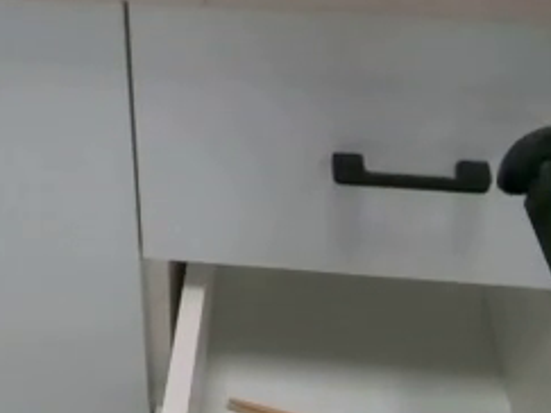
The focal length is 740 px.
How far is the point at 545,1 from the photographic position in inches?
16.35

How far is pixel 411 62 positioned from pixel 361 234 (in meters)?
0.14

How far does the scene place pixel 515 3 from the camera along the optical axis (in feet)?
1.36

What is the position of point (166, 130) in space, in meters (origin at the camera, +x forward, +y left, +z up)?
(0.482, 0.072, 0.049)

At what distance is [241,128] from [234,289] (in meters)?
0.30

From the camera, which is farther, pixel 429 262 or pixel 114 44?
pixel 429 262

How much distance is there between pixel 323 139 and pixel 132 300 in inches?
8.18

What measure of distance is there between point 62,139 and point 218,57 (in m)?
0.12

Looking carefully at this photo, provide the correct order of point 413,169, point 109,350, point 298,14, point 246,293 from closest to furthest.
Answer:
1. point 298,14
2. point 413,169
3. point 109,350
4. point 246,293

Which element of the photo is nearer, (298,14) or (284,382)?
(298,14)

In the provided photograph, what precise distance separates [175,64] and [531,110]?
22.0 cm

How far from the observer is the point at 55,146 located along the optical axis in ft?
1.61

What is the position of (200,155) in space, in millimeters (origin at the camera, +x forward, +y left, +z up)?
(494, 51, 33)

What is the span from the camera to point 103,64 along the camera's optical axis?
1.483ft

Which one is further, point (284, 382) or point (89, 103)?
point (284, 382)

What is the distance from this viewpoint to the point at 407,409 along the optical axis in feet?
2.21

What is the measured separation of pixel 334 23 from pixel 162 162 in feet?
0.48

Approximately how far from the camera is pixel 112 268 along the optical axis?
0.56 m

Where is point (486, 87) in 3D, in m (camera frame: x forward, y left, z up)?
(0.464, -0.125, 0.071)

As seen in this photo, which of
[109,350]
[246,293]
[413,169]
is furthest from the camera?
[246,293]

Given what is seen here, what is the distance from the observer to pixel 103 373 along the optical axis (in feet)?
2.08

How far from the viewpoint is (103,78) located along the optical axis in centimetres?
45.8

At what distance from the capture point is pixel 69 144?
19.22 inches
